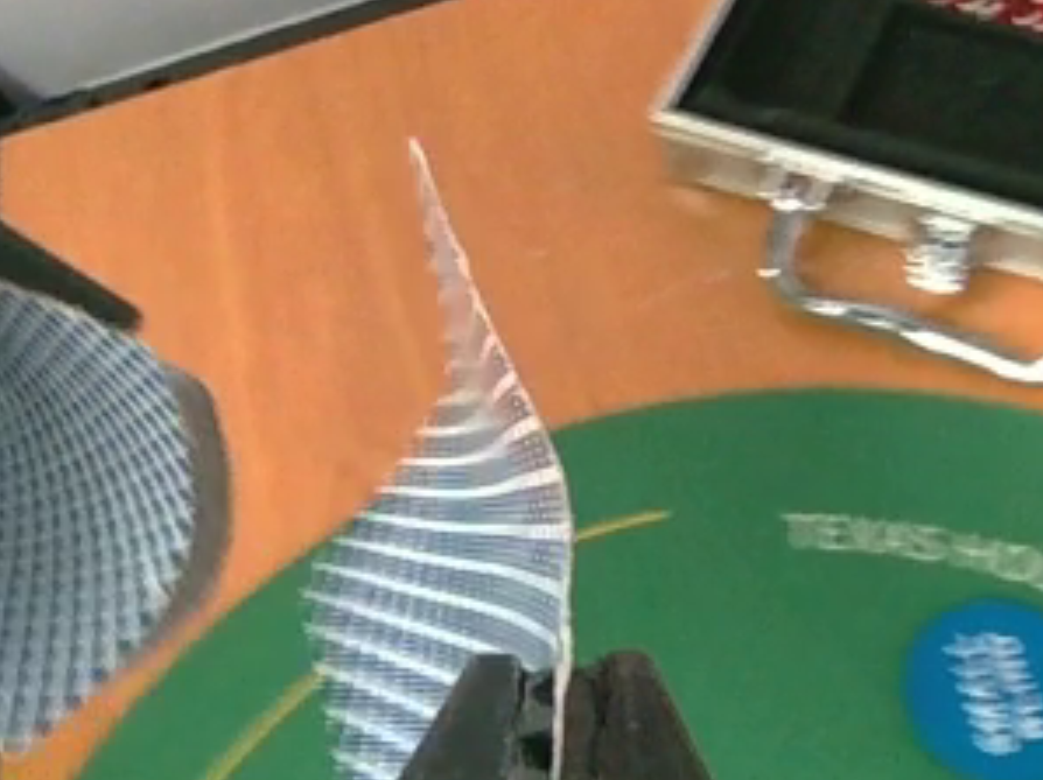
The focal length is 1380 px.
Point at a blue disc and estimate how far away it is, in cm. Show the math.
Location: (995, 669)
Endpoints: (980, 779), (1008, 603)
Span in the image = sqrt((1008 - 980)^2 + (779 - 603)^2) = 178 px
True span ≈ 4.7 cm
Depth = focal length * true span / span in the image = 1380 * 4.7 / 178 = 36.4 cm
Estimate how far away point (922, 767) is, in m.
0.354
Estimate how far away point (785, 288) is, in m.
0.436
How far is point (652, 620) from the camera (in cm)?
38.9
